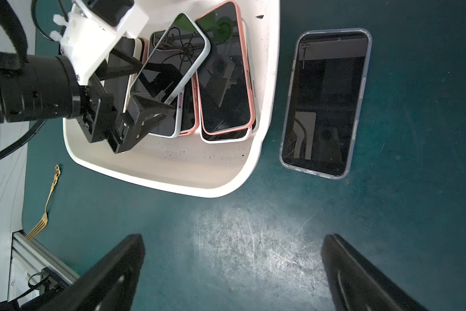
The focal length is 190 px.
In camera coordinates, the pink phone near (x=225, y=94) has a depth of 24.7 centimeters.
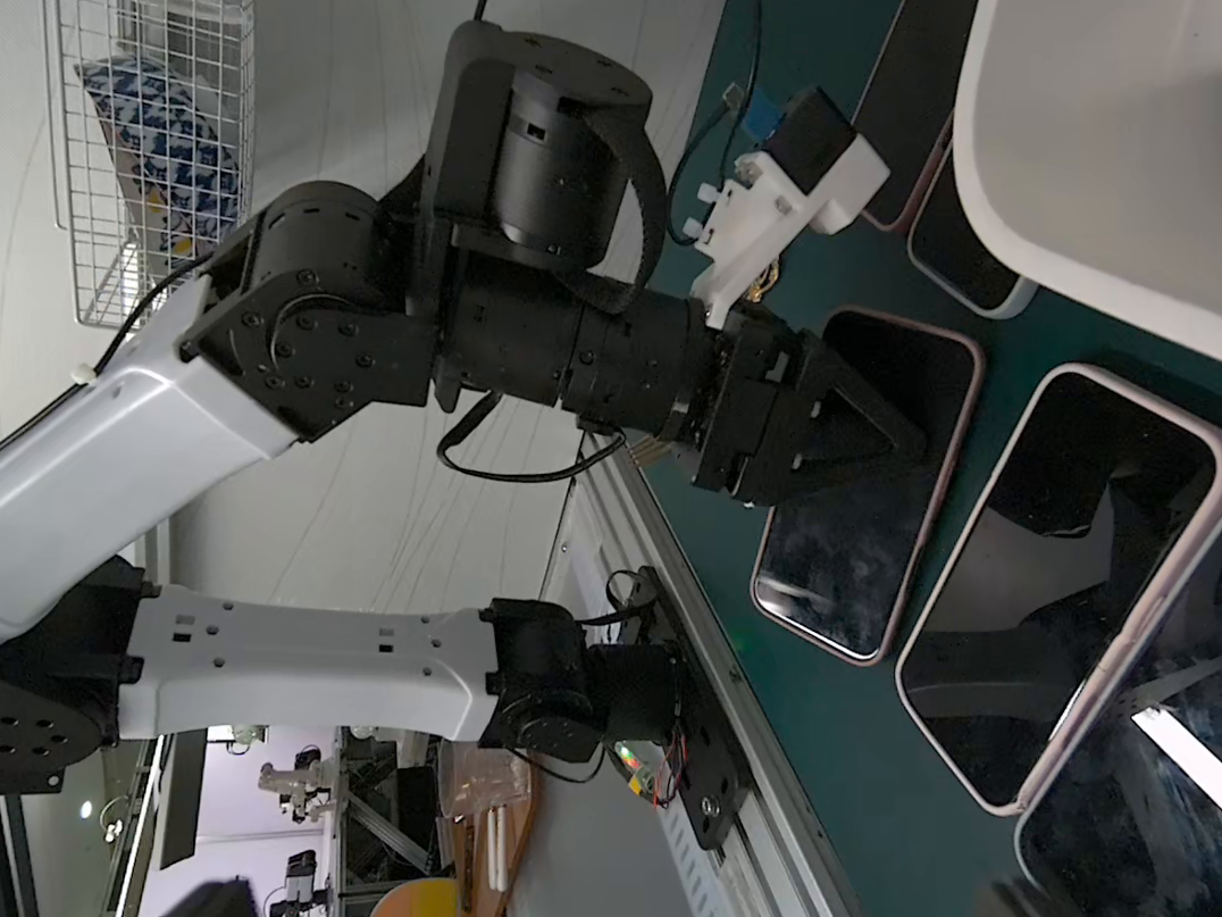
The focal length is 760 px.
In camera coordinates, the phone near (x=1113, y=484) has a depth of 26.3 centimeters.
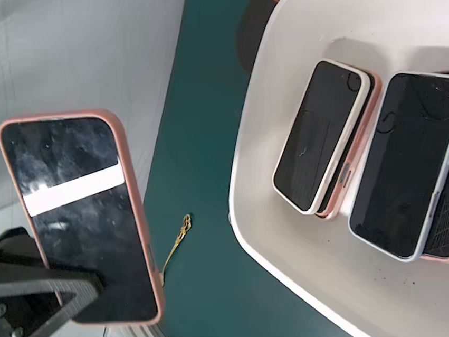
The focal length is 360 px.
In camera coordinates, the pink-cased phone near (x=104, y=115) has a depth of 20.3 centimeters.
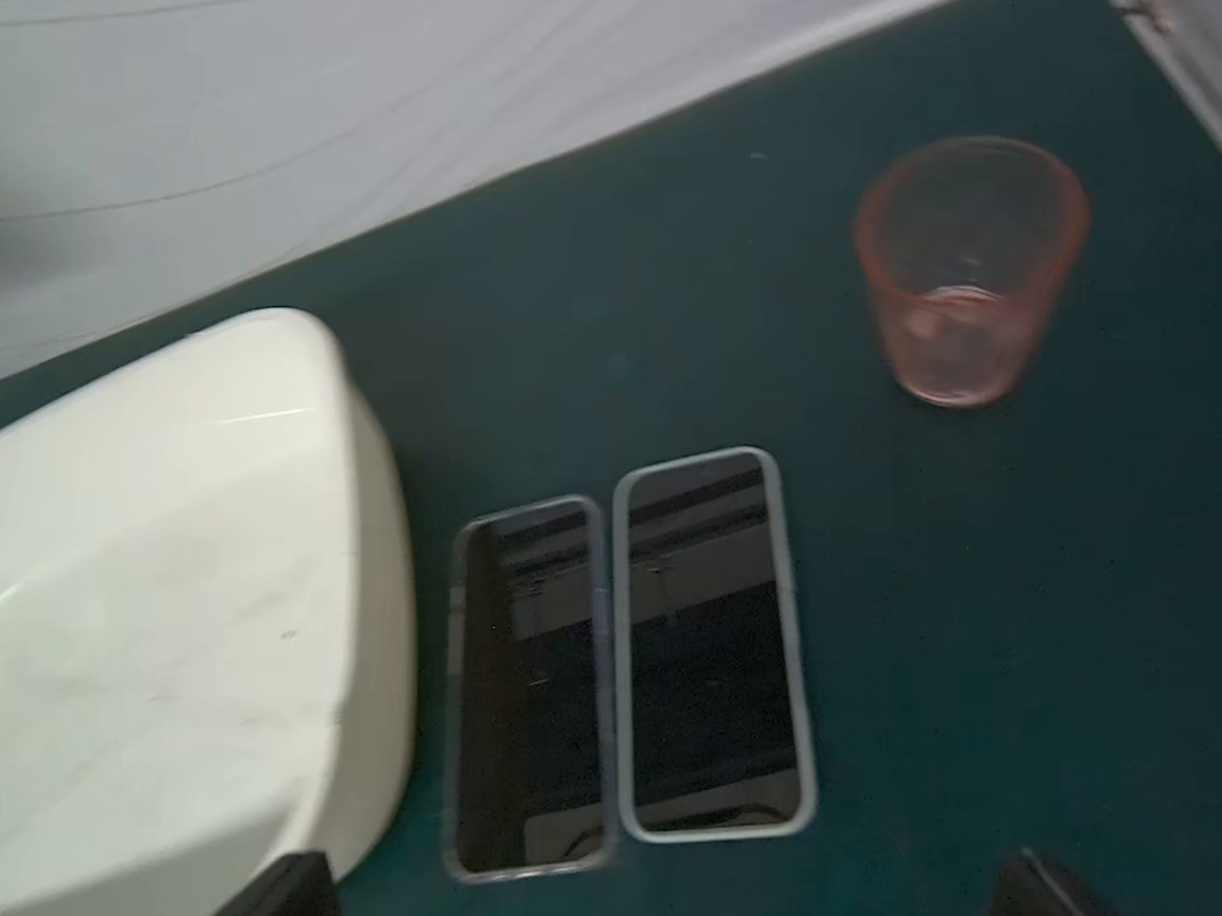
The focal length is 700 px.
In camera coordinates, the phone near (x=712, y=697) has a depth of 28.6 centimeters.
